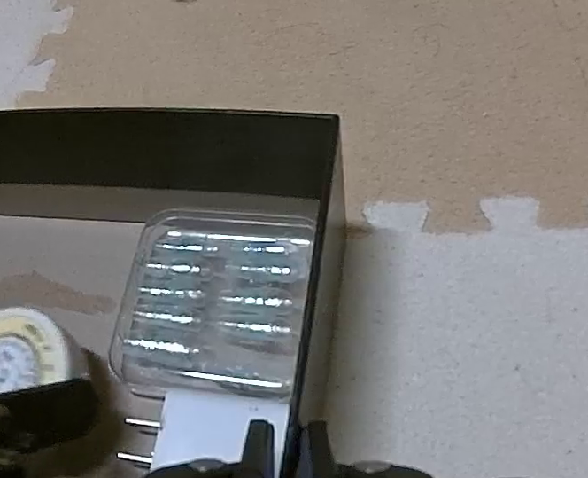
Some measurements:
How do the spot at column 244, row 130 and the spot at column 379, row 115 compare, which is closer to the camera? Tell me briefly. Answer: The closer one is the spot at column 244, row 130.
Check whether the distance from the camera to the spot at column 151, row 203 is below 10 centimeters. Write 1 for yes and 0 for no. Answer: 0
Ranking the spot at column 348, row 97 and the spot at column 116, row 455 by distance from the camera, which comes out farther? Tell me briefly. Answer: The spot at column 348, row 97 is further away.
